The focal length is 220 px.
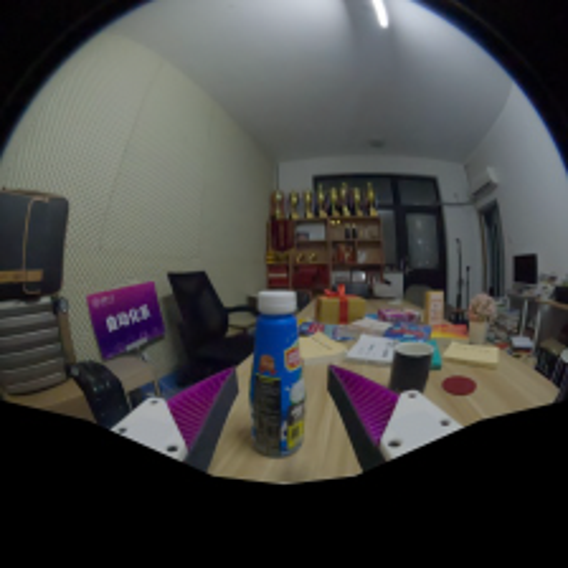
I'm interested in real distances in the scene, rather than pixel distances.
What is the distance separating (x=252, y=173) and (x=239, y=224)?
86.6cm

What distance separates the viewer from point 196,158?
5.903ft

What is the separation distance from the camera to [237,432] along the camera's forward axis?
0.27m

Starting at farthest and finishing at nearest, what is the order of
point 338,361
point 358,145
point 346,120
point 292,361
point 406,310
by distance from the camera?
point 358,145
point 346,120
point 406,310
point 338,361
point 292,361

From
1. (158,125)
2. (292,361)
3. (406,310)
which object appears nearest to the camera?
(292,361)

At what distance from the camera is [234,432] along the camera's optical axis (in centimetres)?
26.5

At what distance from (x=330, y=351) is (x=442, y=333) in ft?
1.47

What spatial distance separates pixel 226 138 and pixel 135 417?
9.490 feet

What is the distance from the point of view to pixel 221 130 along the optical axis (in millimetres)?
2093

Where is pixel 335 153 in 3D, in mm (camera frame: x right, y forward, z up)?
(868, 3271, 2222)

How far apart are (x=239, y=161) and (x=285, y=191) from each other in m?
1.28

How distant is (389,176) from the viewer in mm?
3201

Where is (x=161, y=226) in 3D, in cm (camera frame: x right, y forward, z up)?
(-99.4, 153.1, 44.6)

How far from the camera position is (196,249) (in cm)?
197.0

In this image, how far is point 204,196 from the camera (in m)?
2.00

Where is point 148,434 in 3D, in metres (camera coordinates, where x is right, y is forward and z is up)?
(-0.055, 0.059, -0.061)

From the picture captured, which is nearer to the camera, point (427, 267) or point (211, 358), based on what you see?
point (211, 358)

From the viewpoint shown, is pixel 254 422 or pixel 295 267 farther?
pixel 295 267

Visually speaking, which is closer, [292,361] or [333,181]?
[292,361]

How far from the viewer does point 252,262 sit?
3.06m

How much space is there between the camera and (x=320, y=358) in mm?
539

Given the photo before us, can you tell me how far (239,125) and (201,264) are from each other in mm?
2027

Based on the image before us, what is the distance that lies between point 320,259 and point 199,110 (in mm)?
2697
